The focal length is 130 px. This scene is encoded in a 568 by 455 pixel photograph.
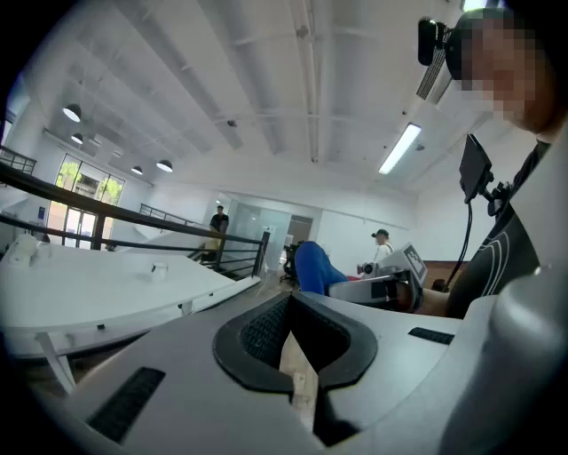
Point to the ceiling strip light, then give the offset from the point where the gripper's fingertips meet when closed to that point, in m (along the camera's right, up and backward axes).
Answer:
(398, 149), offset (1.918, 1.409, -1.621)

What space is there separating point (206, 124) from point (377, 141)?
4.411 metres

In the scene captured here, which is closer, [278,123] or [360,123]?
[360,123]

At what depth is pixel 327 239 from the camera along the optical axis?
10.712 feet

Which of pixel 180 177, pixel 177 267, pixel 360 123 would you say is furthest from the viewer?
pixel 180 177

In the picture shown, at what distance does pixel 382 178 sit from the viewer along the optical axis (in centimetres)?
327.6

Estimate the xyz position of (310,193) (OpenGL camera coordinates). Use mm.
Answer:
(599, 923, -3490)

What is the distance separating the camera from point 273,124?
2.745 metres

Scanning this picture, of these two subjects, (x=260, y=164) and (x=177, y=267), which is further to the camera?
(x=260, y=164)

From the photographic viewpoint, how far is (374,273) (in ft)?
0.706

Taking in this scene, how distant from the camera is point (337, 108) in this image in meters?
1.888

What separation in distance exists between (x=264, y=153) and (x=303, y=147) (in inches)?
51.97

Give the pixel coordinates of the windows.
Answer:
[83, 182]

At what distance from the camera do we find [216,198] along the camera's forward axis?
4507 mm

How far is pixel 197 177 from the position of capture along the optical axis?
13.312 ft

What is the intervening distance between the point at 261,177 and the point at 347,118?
2645mm

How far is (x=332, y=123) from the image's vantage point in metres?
2.241

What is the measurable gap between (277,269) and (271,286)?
1.682 meters

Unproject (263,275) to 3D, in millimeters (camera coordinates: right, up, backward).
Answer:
(-718, -1408, -3756)
